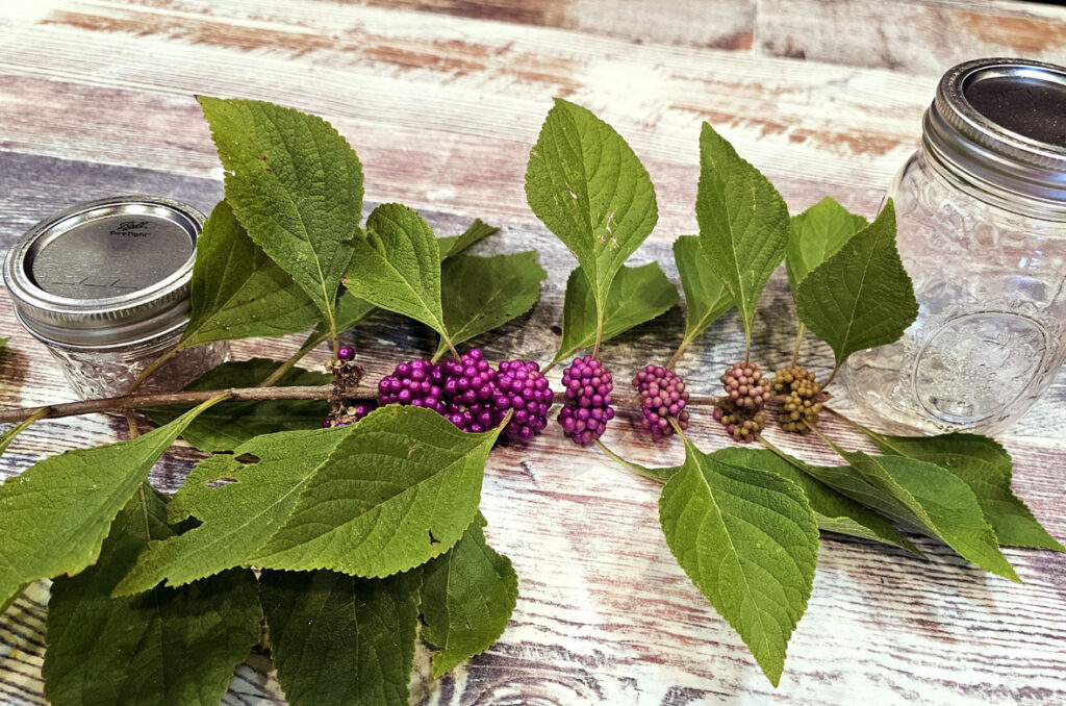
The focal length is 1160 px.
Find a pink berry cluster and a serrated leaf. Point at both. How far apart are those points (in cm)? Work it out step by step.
Pink berry cluster: at (661, 400), depth ~ 42.8 cm
Serrated leaf: at (812, 488), depth ~ 40.9 cm
Offset across the image ~ 6.0 cm
Depth offset = 42.8 - 40.9 = 1.9 cm
Straight-line distance = sqrt(offset across the image**2 + depth offset**2) = sqrt(6.0**2 + 1.9**2) = 6.3 cm
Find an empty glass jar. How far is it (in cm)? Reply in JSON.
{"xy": [111, 293], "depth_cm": 39.8}
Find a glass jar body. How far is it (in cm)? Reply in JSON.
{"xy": [132, 363], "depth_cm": 41.1}
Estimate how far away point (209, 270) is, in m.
0.397
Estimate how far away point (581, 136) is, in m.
0.414
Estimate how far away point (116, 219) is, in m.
0.430
